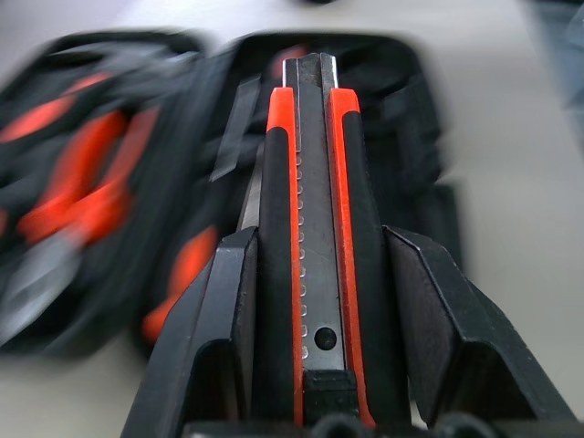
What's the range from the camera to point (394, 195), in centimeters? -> Approximately 19.2 centimeters.
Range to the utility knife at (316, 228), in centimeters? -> Roughly 9.3 centimeters.
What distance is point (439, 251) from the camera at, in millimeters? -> Maybe 73 millimeters.
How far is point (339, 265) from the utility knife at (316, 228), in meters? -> I'd say 0.013 meters.
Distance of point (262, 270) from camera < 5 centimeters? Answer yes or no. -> no
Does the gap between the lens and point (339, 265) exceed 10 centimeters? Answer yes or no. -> no
